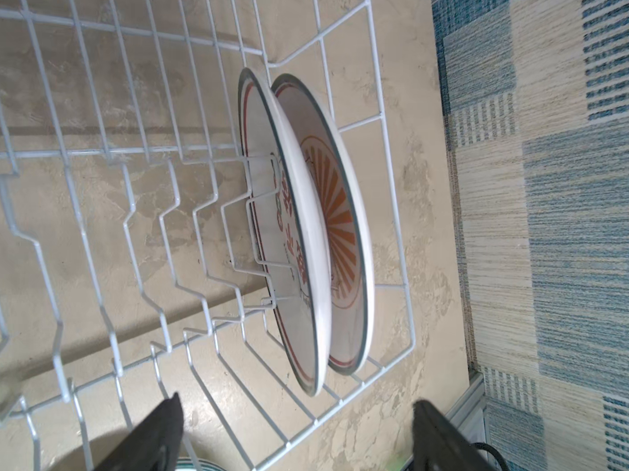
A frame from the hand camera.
From the gripper's perspective, how far above or below its aim is the dish rack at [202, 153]?
a: 3.6 centimeters up b: 3.6 centimeters down
a: 3.6 centimeters up
Lateral offset, tool tip to the dish rack?
a: 8.3 centimeters to the right b: 8.3 centimeters to the left
b: 8.3 centimeters to the left
Distance from the jaw tips to the dish rack along the approach axis?
a: 22.3 centimeters b: 13.3 centimeters
a: 22.3 centimeters
